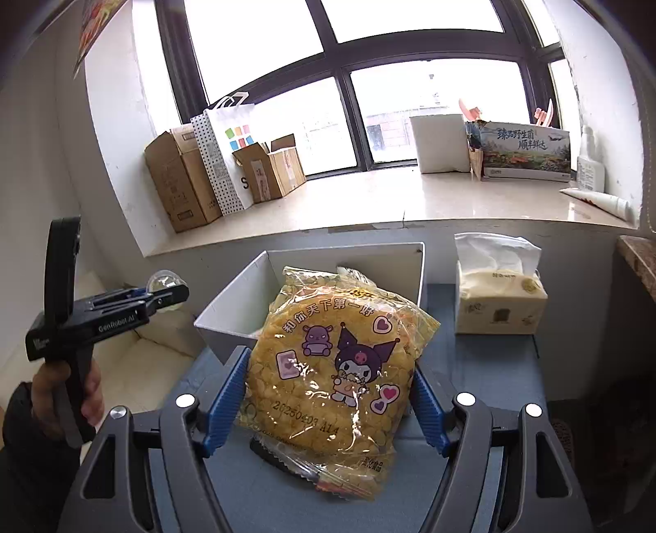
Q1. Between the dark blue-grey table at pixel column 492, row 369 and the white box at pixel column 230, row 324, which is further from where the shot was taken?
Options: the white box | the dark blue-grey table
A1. the white box

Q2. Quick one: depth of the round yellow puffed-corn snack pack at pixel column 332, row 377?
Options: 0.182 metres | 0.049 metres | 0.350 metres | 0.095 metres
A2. 0.095 metres

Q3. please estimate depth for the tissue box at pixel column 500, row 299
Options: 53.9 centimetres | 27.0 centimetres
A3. 27.0 centimetres

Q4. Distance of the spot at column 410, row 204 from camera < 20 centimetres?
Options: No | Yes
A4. No

